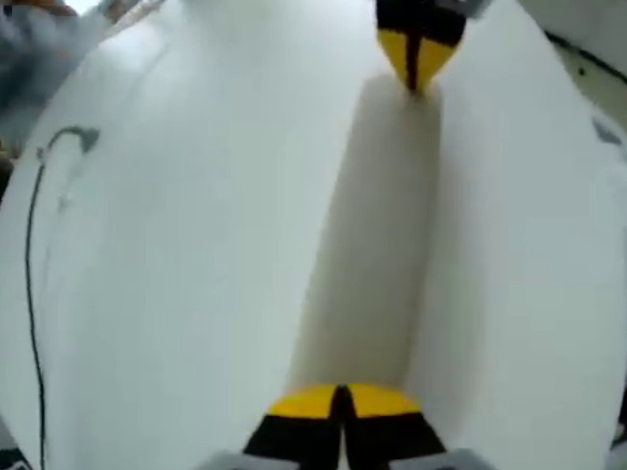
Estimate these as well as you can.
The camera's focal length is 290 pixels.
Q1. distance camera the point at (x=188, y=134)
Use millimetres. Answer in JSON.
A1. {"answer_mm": 233}

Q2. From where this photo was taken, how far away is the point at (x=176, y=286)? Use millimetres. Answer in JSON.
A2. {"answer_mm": 182}

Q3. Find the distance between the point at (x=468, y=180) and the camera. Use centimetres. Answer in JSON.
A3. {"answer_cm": 16.9}

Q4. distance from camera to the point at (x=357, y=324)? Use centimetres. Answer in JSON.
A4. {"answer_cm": 13.3}

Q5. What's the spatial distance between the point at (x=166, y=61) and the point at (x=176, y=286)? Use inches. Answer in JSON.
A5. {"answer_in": 13.3}

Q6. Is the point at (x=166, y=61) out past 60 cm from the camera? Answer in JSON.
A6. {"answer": false}

